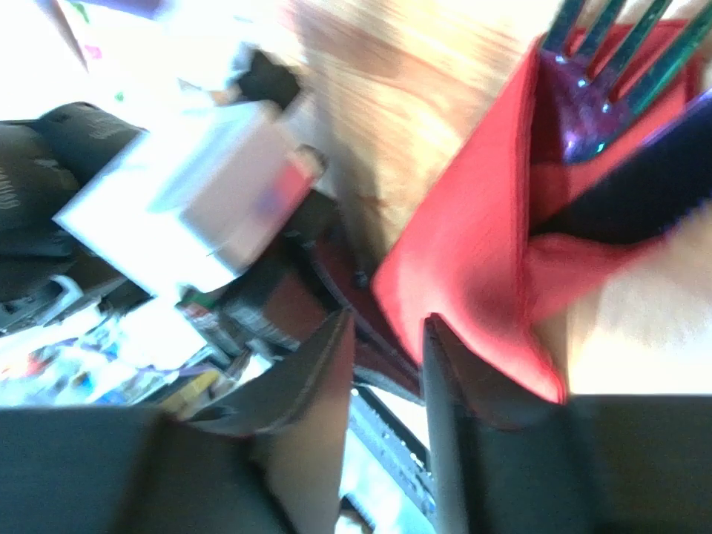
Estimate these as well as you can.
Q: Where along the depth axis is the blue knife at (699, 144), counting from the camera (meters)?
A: The camera is 0.079 m from the blue knife at (699, 144).
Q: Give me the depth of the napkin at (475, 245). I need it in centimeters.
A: Around 12.9 cm.
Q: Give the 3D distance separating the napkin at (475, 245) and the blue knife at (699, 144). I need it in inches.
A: Somewhere around 2.3 in.
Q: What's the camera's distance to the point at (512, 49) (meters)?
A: Close to 0.101 m.
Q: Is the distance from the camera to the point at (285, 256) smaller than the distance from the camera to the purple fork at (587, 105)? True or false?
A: False
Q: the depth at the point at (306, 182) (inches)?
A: Approximately 5.0 in.
